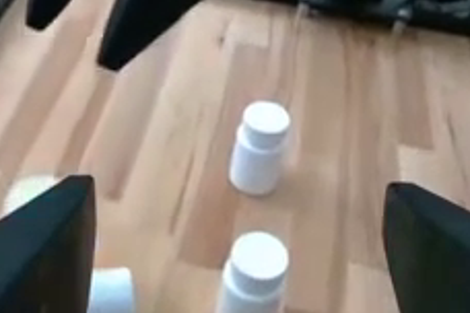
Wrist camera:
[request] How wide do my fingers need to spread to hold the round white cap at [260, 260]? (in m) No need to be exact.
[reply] roughly 0.04 m
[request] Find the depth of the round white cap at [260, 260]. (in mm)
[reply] roughly 410 mm
